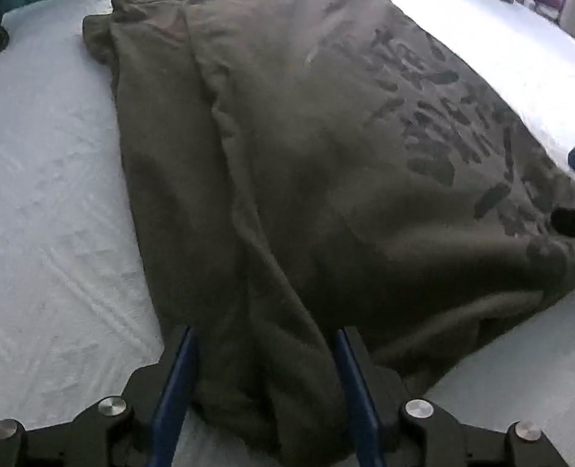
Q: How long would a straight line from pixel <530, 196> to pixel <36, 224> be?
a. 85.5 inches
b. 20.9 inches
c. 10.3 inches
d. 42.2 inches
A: c.
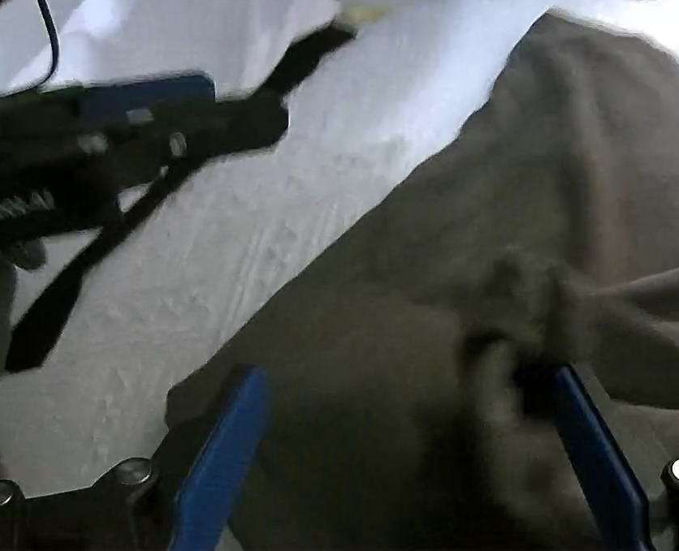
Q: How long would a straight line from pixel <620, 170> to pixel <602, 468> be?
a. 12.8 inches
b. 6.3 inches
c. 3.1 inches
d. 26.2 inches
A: b.
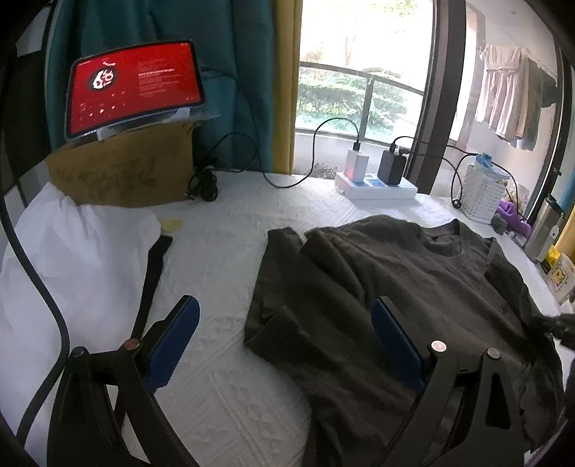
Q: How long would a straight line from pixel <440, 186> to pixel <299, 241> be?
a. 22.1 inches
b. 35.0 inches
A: a.
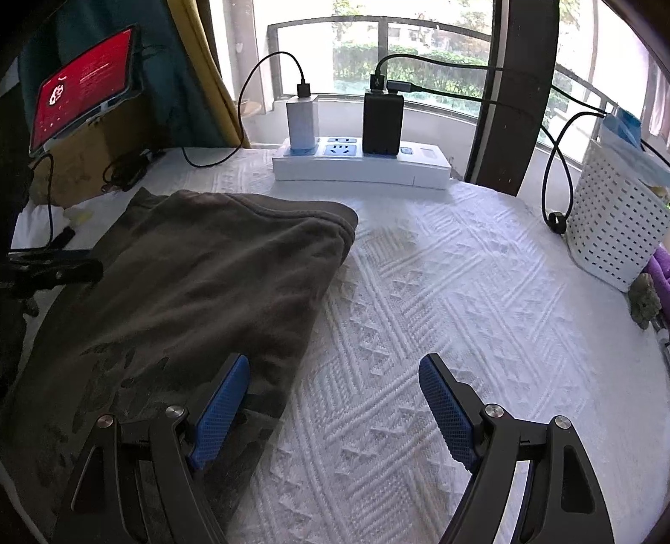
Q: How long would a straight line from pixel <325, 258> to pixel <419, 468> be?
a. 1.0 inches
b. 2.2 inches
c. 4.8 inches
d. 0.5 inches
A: c.
